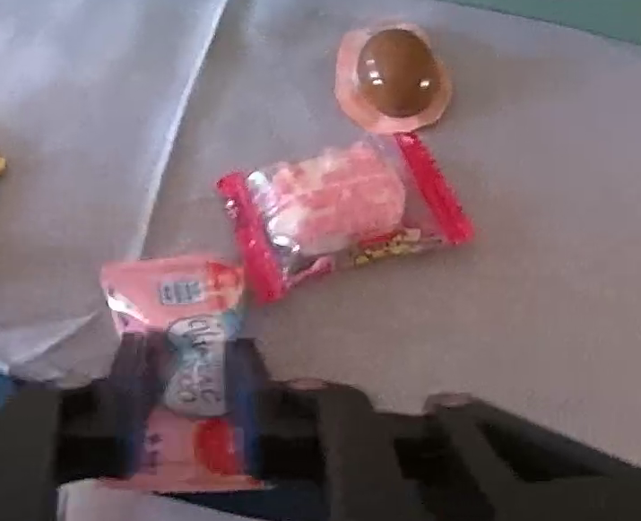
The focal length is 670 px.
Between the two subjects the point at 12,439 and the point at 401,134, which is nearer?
the point at 12,439

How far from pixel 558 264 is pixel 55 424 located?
157mm

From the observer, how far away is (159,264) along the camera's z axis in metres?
0.153

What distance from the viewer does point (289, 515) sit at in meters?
0.159

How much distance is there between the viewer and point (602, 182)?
20.6 cm

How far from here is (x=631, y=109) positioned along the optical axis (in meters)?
0.219

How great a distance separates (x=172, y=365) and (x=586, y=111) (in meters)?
0.165

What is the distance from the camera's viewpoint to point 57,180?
0.197 meters

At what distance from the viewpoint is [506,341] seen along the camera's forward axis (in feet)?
0.600

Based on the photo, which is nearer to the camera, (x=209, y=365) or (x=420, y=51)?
(x=209, y=365)

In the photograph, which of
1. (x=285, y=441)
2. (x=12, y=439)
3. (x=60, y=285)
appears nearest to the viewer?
(x=12, y=439)

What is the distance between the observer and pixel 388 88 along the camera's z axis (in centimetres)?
20.6

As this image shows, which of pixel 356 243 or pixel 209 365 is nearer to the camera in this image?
pixel 209 365

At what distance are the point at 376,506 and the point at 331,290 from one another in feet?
0.395

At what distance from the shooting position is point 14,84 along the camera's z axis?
0.212 meters

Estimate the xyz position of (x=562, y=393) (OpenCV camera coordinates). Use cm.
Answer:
(6.9, 3.8, 17.7)

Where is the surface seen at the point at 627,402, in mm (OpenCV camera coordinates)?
(90, 42, 176)

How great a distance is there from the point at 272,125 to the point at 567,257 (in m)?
0.101

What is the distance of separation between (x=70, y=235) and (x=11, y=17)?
104mm

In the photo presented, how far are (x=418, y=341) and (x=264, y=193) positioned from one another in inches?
2.36

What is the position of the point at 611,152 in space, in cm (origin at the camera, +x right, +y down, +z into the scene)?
(10.1, -3.4, 21.2)

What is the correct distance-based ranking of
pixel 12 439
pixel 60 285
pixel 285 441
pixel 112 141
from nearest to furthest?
pixel 12 439
pixel 285 441
pixel 60 285
pixel 112 141

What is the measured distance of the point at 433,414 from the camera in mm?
91
